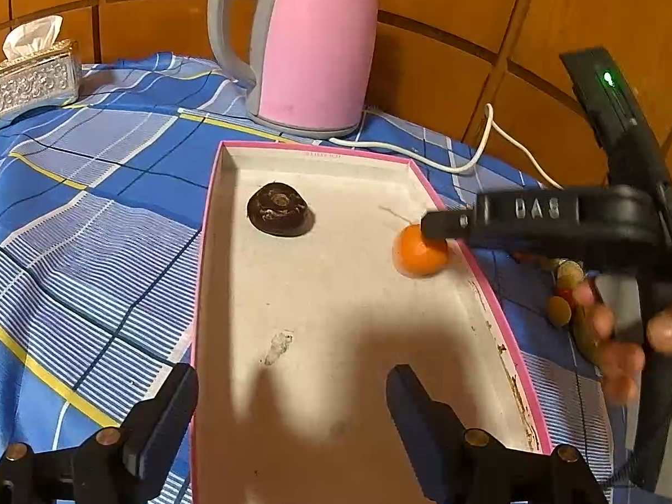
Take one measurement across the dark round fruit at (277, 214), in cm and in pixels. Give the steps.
True size ≈ 3.9 cm
Edges: (259, 229), (300, 196)
Size in the image = √((300 - 259)² + (229 - 196)²) = 53 px
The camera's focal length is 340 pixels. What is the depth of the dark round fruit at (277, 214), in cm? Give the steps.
Distance from the camera = focal length × true size / size in the image = 340 × 3.9 / 53 = 25.0 cm
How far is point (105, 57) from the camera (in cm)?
53.7
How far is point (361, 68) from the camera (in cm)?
31.8
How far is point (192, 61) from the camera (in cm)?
50.7
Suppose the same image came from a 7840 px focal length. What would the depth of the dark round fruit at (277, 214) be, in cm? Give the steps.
Distance from the camera = focal length × true size / size in the image = 7840 × 3.9 / 53 = 576.9 cm
